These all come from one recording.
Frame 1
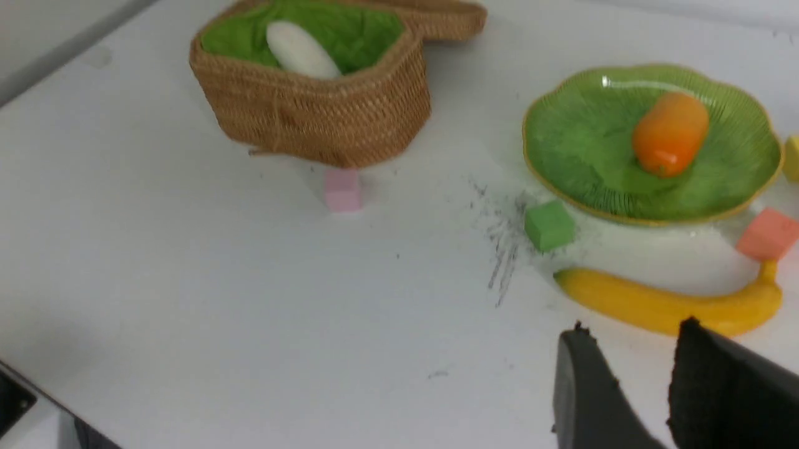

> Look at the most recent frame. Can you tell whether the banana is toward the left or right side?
Right.
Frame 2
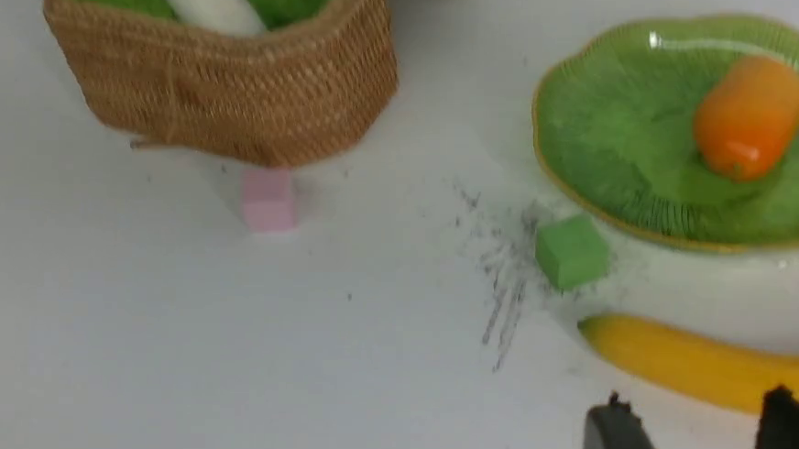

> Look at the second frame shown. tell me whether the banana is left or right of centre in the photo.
Right.
